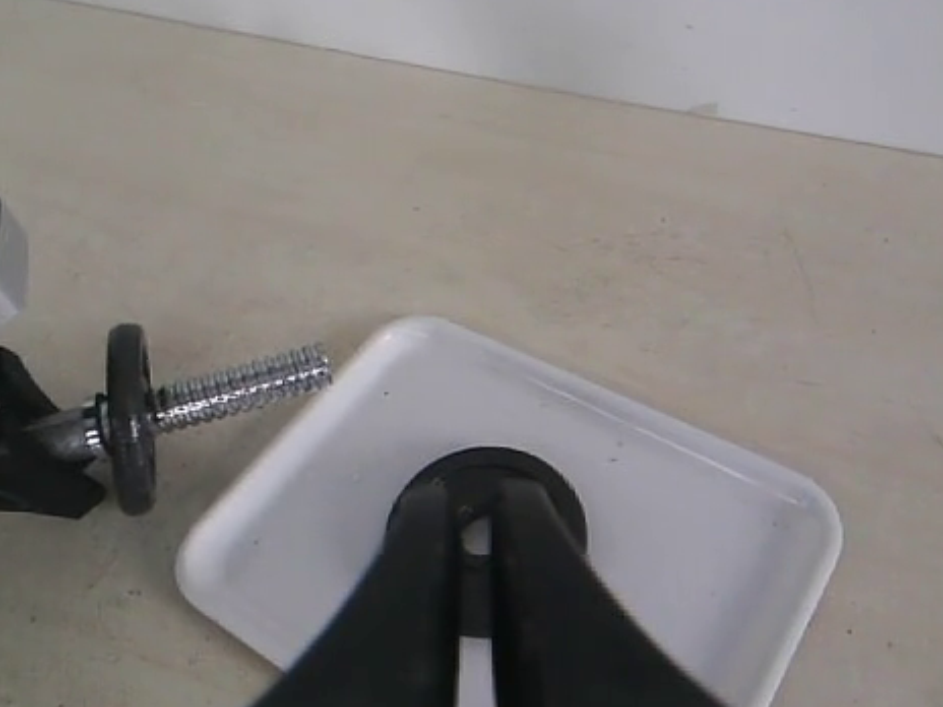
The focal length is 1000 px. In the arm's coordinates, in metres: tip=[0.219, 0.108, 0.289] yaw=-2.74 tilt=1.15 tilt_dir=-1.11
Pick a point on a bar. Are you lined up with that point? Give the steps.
Bar: pixel (238, 389)
Where the gripper would land if lowered straight down: below the picture
Gap right in the picture ≈ -0.146 m
Gap up in the picture ≈ 0.253 m
Picture right, in the arm's axes = (cos(yaw), sin(yaw)) = (cos(-2.74), sin(-2.74)) = (-0.920, -0.391)
Picture up, in the arm's axes = (-sin(yaw), cos(yaw)) = (0.391, -0.920)
Move = gap right × picture right + gap up × picture up = -0.146 × (-0.920, -0.391) + 0.253 × (0.391, -0.920) = (0.233, -0.176) m
Goal = tip + move = (0.219, 0.108) + (0.233, -0.176) = (0.452, -0.068) m
Distance to move = √(0.233² + (-0.176)²) = 0.292 m
Lined up (within 0.02 m)? 0.292 ≥ 0.02, so no
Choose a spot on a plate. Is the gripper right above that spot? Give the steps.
Plate: pixel (486, 462)
Where the gripper would land if lowered straight down: below the picture
Gap right in the picture ≈ -0.026 m
Gap up in the picture ≈ 0.222 m
Picture right, in the arm's axes = (cos(yaw), sin(yaw)) = (cos(-2.74), sin(-2.74)) = (-0.920, -0.391)
Picture up, in the arm's axes = (-sin(yaw), cos(yaw)) = (0.391, -0.920)
Move = gap right × picture right + gap up × picture up = -0.026 × (-0.920, -0.391) + 0.222 × (0.391, -0.920) = (0.111, -0.194) m
Goal = tip + move = (0.219, 0.108) + (0.111, -0.194) = (0.330, -0.086) m
Distance to move = √(0.111² + (-0.194)²) = 0.224 m
Lined up (within 0.02 m)? 0.224 ≥ 0.02, so no
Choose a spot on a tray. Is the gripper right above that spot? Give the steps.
Tray: pixel (696, 541)
Where the gripper would land if lowered straight down: below the picture
Gap right in the picture ≈ 0.068 m
Gap up in the picture ≈ 0.180 m
Picture right, in the arm's axes = (cos(yaw), sin(yaw)) = (cos(-2.74), sin(-2.74)) = (-0.920, -0.391)
Picture up, in the arm's axes = (-sin(yaw), cos(yaw)) = (0.391, -0.920)
Move = gap right × picture right + gap up × picture up = 0.068 × (-0.920, -0.391) + 0.180 × (0.391, -0.920) = (0.008, -0.192) m
Goal = tip + move = (0.219, 0.108) + (0.008, -0.192) = (0.227, -0.084) m
Distance to move = √(0.008² + (-0.192)²) = 0.192 m
Lined up (within 0.02 m)? 0.192 ≥ 0.02, so no
